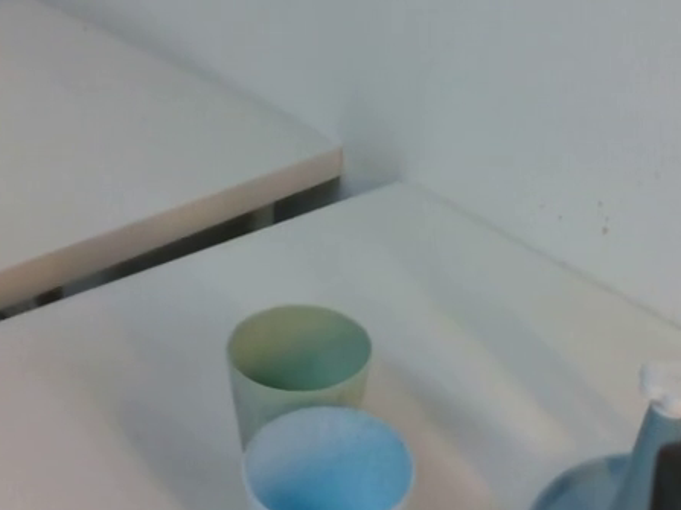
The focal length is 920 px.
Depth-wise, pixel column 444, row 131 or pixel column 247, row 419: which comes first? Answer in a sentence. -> Pixel column 247, row 419 is closer to the camera.
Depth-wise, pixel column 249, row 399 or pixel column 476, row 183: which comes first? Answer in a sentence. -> Pixel column 249, row 399 is closer to the camera.
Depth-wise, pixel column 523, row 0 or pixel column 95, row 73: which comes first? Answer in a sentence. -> Pixel column 523, row 0 is closer to the camera.
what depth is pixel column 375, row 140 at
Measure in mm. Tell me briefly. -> Estimated at 830 millimetres.
